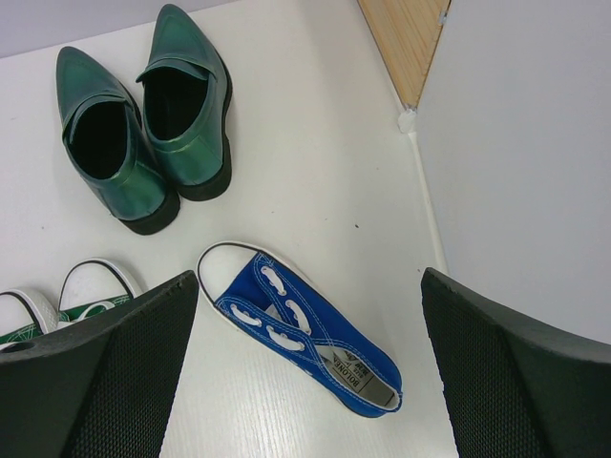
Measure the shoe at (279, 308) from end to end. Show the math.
Actual span ≈ 24.1 cm
Endpoints: (204, 253), (401, 396)
Span in the image = √((401 − 204)² + (396 − 253)²) = 243 px
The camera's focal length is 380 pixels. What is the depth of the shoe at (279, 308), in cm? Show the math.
Depth = focal length × actual span ÷ span in the image = 380 × 24.1 ÷ 243 = 37.7 cm
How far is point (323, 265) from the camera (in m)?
0.434
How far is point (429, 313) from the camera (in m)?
0.139
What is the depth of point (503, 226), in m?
0.299
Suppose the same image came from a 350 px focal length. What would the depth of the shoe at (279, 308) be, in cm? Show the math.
Depth = focal length × actual span ÷ span in the image = 350 × 24.1 ÷ 243 = 34.7 cm
